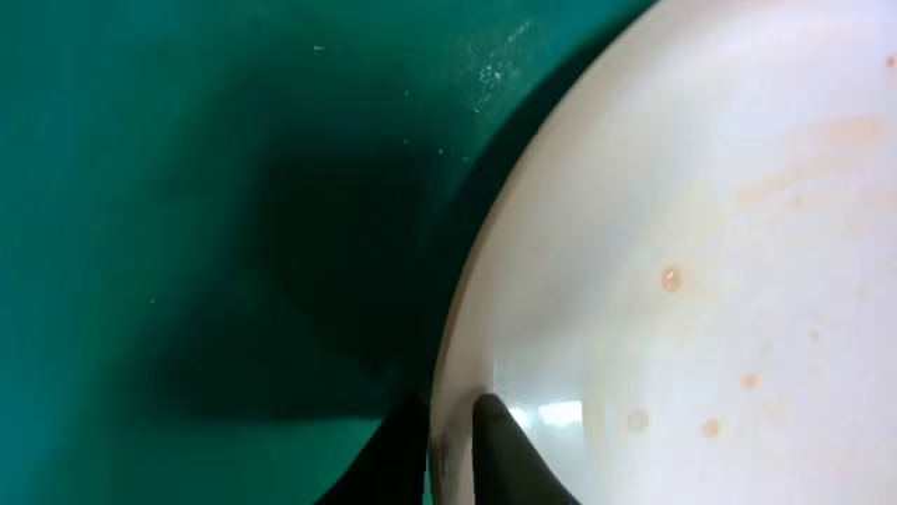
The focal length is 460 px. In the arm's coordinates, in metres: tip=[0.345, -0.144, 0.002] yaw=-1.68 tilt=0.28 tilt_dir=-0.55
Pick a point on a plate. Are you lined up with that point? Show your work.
Plate: at (701, 253)
Going straight down, the gripper lands at: (445, 414)
Gap right in the picture ≈ 0.057 m
Gap up in the picture ≈ 0.033 m
Picture right, in the arm's axes = (cos(yaw), sin(yaw)) = (cos(-1.68), sin(-1.68)) = (-0.109, -0.994)
Picture up, in the arm's axes = (-sin(yaw), cos(yaw)) = (0.994, -0.109)
Move = gap right * picture right + gap up * picture up = 0.057 * (-0.109, -0.994) + 0.033 * (0.994, -0.109) = (0.027, -0.060) m
Target = tip + move = (0.345, -0.144) + (0.027, -0.060) = (0.372, -0.204) m
Distance to move = sqrt(0.027^2 + (-0.060)^2) = 0.066 m
Lined up (within 0.02 m)? 0.066 >= 0.02, so no
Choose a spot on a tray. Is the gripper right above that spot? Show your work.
Tray: at (673, 225)
Going straight down, the gripper lands at: (445, 414)
Gap right in the picture ≈ 0.049 m
Gap up in the picture ≈ 0.040 m
Picture right, in the arm's axes = (cos(yaw), sin(yaw)) = (cos(-1.68), sin(-1.68)) = (-0.109, -0.994)
Picture up, in the arm's axes = (-sin(yaw), cos(yaw)) = (0.994, -0.109)
Move = gap right * picture right + gap up * picture up = 0.049 * (-0.109, -0.994) + 0.040 * (0.994, -0.109) = (0.034, -0.053) m
Target = tip + move = (0.345, -0.144) + (0.034, -0.053) = (0.379, -0.197) m
Distance to move = sqrt(0.034^2 + (-0.053)^2) = 0.063 m
Lined up (within 0.02 m)? 0.063 >= 0.02, so no
